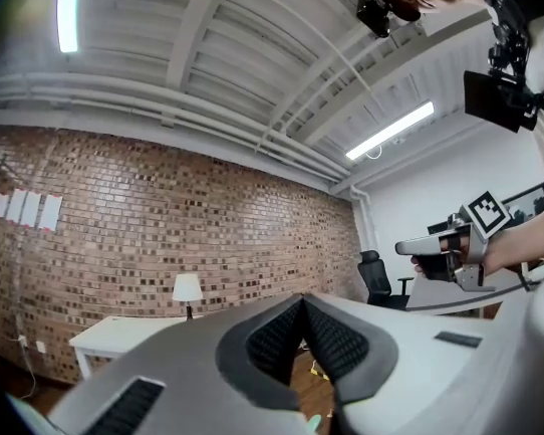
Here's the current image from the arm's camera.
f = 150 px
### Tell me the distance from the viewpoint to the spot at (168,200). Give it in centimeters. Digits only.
126.7

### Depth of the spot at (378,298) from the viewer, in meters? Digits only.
1.389

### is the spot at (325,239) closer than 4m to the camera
Yes.

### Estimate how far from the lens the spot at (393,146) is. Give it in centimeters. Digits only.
176.4

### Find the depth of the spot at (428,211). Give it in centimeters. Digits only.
169.3

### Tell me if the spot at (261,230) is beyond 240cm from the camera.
No.

